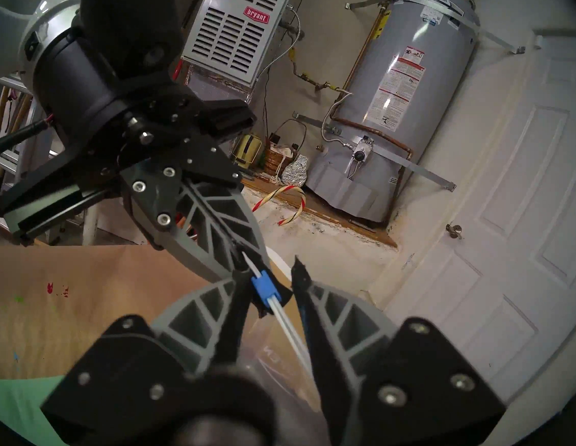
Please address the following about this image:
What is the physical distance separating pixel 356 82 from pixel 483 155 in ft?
2.63

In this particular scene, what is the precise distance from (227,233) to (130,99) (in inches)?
2.97

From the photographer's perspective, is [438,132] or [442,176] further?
[438,132]

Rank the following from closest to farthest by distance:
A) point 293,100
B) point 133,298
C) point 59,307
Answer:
1. point 59,307
2. point 133,298
3. point 293,100

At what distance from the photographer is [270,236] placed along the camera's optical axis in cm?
136.2

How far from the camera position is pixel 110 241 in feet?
3.73

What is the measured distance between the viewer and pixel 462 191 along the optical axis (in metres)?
1.23

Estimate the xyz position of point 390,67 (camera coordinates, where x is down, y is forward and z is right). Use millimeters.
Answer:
(-852, 1257, 573)

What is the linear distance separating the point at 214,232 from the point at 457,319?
4.195 feet

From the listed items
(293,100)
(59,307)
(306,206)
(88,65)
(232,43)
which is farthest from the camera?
(293,100)

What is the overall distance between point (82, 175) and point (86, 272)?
7.31 inches

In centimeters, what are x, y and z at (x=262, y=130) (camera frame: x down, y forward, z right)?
(-63.5, 166.2, -17.1)

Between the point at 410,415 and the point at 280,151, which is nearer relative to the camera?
the point at 410,415

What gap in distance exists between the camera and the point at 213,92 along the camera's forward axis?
119.8 cm

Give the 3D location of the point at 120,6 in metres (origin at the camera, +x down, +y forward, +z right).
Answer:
(-0.075, 0.064, -0.057)

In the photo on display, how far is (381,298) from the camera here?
1.53 metres

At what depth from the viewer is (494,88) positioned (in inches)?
45.06

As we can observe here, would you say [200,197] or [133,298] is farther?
[133,298]

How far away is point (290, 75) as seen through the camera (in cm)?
163.3

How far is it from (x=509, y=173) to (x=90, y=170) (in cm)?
143.7

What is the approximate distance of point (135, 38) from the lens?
7.1 centimetres

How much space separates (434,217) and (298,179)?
0.82m

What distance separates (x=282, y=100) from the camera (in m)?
1.69
